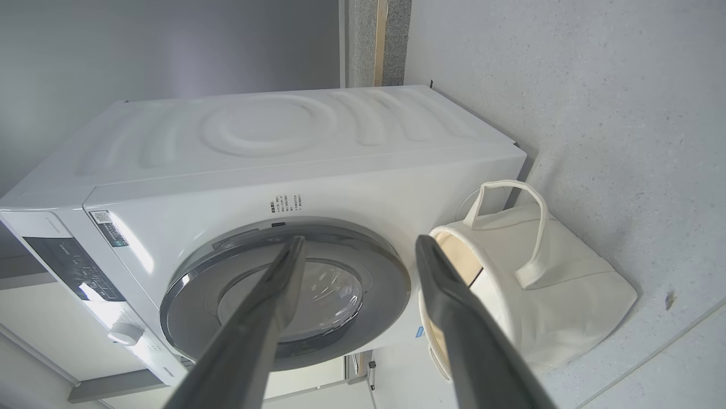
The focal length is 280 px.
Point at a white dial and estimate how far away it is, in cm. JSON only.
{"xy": [125, 333], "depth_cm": 54.0}
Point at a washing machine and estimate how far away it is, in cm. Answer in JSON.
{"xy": [157, 212], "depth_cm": 39.0}
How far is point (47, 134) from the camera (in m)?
1.011
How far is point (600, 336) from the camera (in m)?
0.403
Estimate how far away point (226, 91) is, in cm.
113.8
